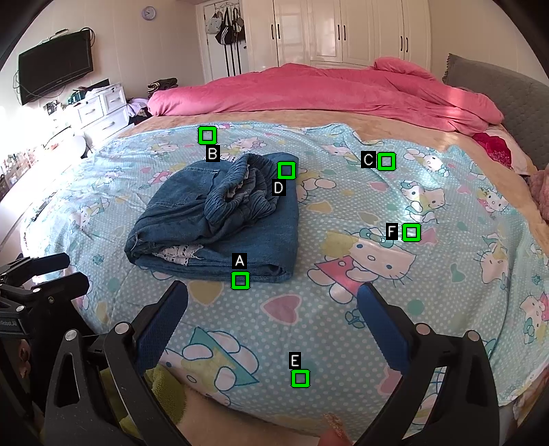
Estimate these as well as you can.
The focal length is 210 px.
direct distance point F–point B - 53 cm
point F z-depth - 22 cm
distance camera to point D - 29 cm
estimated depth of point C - 36 cm
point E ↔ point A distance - 10 cm
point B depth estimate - 52 cm
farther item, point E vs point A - point A
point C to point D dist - 22 cm
